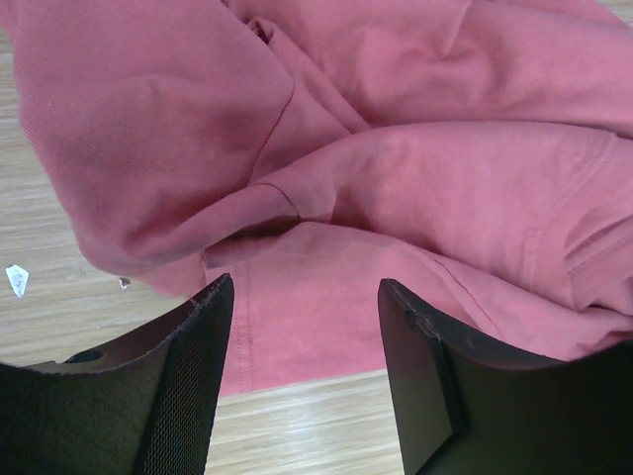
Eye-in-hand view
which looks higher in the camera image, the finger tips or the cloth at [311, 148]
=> the cloth at [311, 148]
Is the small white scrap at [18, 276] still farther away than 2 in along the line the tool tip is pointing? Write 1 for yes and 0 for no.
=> 0
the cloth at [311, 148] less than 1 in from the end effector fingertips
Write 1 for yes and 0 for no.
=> 0
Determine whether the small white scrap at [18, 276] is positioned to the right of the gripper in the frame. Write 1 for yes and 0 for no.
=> 0
